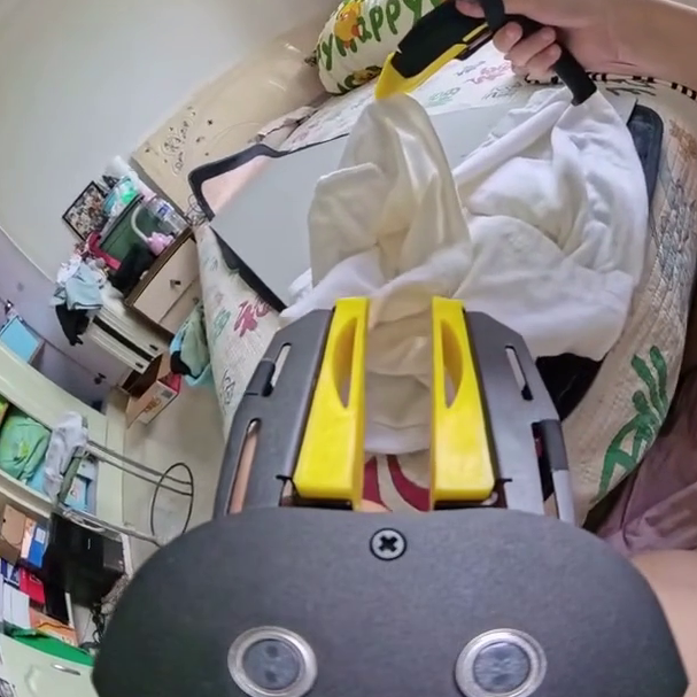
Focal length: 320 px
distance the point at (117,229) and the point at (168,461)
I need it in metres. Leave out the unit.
1.35

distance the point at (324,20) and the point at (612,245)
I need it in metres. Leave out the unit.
2.94

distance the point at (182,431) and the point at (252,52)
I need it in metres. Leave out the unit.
2.59

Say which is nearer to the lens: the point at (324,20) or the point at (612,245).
point at (612,245)

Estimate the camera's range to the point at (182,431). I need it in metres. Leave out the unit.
1.60

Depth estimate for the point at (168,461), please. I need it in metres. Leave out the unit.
1.54

